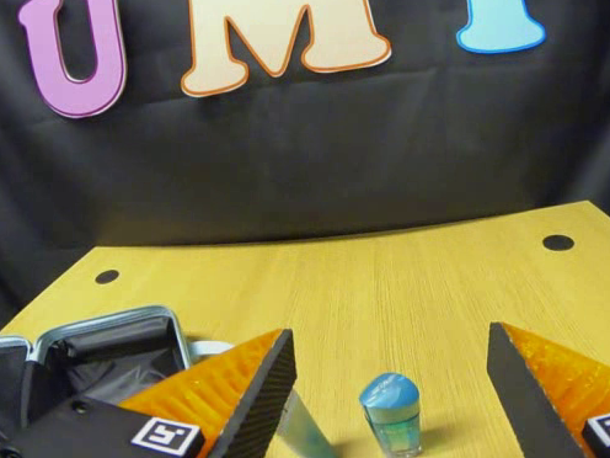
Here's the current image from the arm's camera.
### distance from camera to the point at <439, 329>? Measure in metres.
0.479 metres

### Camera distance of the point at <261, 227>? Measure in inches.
30.1 inches

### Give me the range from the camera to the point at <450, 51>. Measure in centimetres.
56.7 centimetres

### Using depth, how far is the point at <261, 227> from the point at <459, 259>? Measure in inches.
14.6 inches

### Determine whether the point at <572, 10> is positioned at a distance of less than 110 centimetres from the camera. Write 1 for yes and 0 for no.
1

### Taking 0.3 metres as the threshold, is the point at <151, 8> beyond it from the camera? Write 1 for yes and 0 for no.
1

